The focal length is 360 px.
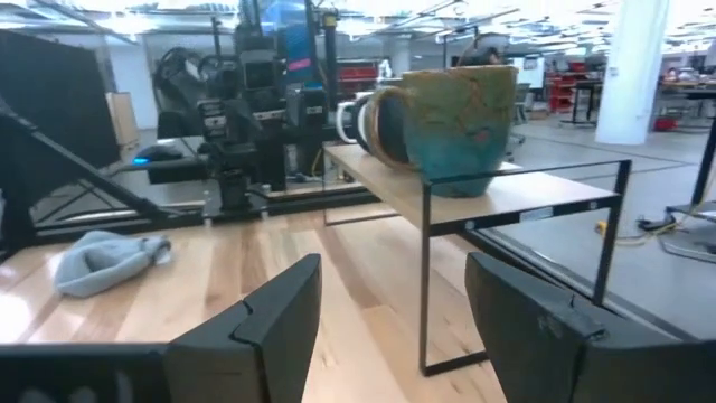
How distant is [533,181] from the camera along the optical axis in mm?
388

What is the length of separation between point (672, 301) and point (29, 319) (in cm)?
243.6

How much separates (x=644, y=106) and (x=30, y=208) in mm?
5446

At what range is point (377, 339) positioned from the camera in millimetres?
381

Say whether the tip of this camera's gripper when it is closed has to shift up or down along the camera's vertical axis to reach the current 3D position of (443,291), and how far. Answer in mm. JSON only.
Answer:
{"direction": "down", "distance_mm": 95}

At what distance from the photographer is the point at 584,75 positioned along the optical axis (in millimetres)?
4838

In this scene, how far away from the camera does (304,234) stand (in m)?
0.655

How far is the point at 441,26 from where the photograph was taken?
13.398 ft

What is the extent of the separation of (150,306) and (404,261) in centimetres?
34.4

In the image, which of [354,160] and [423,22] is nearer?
[354,160]

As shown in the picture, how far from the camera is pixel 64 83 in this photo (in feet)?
11.024

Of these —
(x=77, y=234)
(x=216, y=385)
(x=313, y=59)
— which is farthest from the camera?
(x=313, y=59)

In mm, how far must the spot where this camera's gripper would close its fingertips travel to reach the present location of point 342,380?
263

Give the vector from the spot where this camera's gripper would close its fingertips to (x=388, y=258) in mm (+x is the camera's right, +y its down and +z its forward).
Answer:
(35, 66, 449)

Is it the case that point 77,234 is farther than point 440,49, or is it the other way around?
point 440,49

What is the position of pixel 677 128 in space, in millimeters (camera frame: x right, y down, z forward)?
(4439, -1043, 5011)

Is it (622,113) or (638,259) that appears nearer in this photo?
(638,259)

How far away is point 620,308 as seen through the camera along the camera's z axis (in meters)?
1.779

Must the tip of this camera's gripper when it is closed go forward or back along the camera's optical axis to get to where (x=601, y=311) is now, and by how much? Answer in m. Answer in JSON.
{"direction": "back", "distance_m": 0.041}

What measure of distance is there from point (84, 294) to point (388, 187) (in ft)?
1.380

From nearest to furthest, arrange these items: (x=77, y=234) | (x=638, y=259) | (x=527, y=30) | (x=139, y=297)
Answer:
(x=139, y=297) → (x=77, y=234) → (x=638, y=259) → (x=527, y=30)

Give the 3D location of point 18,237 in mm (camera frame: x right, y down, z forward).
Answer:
(-594, 61, 626)

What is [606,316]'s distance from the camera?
65mm

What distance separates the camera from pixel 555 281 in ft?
1.445

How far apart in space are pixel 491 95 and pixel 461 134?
3.8cm

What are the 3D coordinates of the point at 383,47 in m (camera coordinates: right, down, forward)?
(0.276, -1.795, 4.184)

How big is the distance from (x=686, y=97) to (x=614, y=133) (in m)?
1.136
